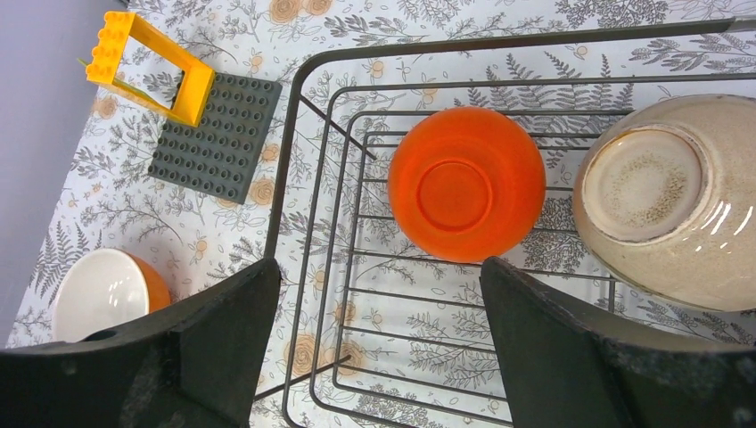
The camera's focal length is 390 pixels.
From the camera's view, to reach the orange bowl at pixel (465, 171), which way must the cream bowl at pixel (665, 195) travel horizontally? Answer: Left
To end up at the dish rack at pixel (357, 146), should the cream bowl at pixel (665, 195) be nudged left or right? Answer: Left
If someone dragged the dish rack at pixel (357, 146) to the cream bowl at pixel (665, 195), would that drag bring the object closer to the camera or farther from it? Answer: Closer
